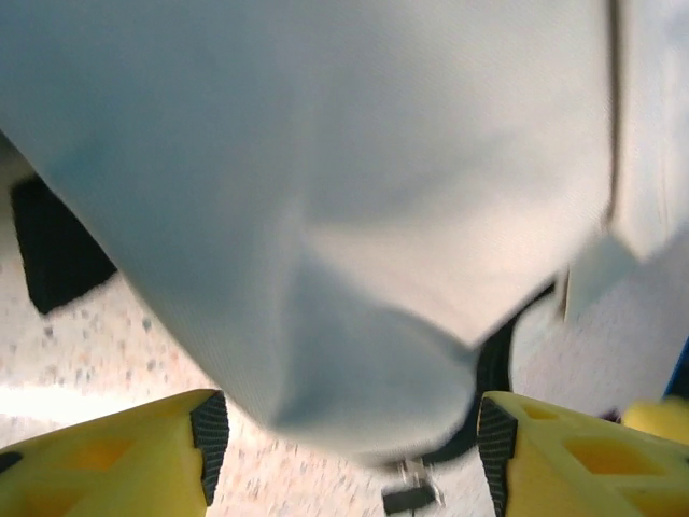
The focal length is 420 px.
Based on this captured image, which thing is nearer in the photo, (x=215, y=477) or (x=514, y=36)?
(x=215, y=477)

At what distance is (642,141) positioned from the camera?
14.5cm

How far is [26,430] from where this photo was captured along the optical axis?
0.129 metres

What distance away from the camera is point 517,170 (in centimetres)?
14.0

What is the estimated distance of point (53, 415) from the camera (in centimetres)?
13.2

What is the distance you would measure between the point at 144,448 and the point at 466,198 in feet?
0.370

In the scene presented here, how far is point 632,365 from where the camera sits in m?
0.480

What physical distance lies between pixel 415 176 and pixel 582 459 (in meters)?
0.086

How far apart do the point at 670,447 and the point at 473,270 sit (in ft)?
0.287

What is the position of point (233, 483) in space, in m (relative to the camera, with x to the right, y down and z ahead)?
(-0.049, 0.098, 0.181)

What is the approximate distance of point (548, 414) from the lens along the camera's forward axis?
3.02 inches

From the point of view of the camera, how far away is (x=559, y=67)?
13.2 cm

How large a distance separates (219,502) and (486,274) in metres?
0.148

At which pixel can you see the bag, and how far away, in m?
(356, 217), 0.125 m

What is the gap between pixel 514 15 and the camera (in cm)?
12.3

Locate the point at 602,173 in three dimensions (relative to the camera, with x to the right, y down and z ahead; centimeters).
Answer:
(9.2, -3.0, 14.8)

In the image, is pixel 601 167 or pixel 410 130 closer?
pixel 410 130

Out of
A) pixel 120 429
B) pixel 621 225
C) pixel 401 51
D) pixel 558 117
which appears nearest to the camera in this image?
pixel 120 429
